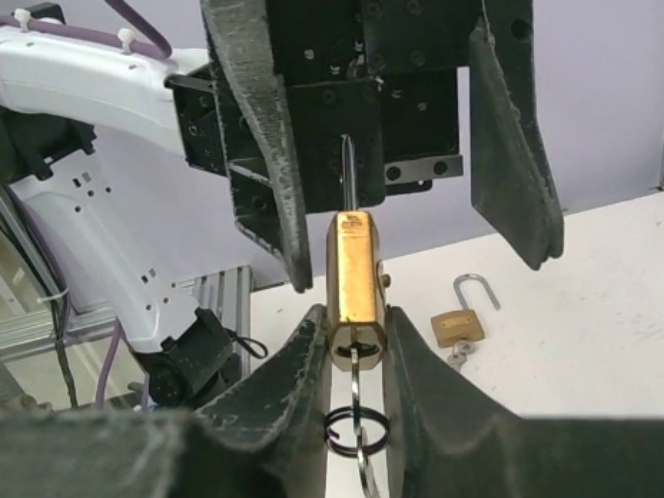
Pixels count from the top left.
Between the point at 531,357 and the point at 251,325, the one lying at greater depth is the point at 251,325.
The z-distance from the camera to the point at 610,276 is 0.70 m.
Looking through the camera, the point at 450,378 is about 0.09 m away.
